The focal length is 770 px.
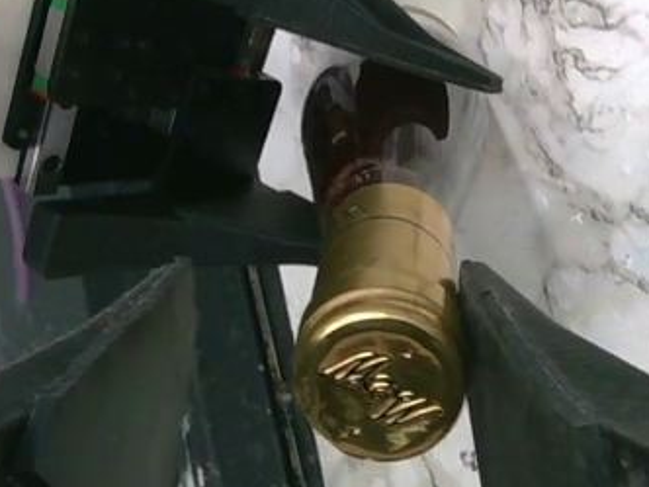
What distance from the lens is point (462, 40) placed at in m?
0.424

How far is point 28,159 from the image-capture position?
8.65 inches

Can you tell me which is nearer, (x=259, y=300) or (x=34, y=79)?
(x=34, y=79)

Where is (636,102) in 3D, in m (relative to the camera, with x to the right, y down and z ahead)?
(0.156, -0.070, 0.373)

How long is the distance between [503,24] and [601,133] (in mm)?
85

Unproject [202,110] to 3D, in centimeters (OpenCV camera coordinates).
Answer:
(-4.0, -4.4, 25.2)

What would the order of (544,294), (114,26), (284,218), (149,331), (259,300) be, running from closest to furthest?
(149,331) < (114,26) < (284,218) < (544,294) < (259,300)

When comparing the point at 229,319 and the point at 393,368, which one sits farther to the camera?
the point at 229,319

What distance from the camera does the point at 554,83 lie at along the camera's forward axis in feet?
1.295

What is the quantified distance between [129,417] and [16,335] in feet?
1.655

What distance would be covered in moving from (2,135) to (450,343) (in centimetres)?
14.8

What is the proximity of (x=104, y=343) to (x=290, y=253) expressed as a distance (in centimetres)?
14.1

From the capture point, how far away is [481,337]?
103 millimetres

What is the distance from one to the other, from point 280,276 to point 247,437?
3.72 inches

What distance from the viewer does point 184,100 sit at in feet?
0.800

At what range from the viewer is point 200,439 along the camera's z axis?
0.474 metres

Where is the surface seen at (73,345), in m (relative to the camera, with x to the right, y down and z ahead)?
(-0.034, 0.014, 0.106)

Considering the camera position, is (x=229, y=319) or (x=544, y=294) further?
(x=229, y=319)

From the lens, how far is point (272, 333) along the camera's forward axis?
462mm

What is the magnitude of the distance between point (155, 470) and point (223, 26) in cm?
16.6

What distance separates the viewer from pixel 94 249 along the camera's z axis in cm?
22.6

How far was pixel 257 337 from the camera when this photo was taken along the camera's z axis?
1.528ft

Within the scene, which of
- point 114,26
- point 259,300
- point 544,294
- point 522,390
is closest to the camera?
point 522,390
